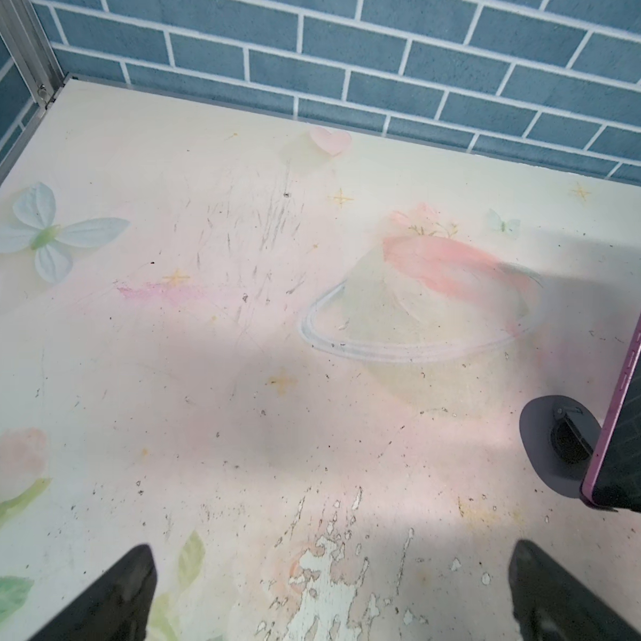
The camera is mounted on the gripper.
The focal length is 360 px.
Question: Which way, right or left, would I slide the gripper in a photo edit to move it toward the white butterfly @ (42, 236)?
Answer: Left.

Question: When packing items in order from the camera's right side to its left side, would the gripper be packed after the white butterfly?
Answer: No.

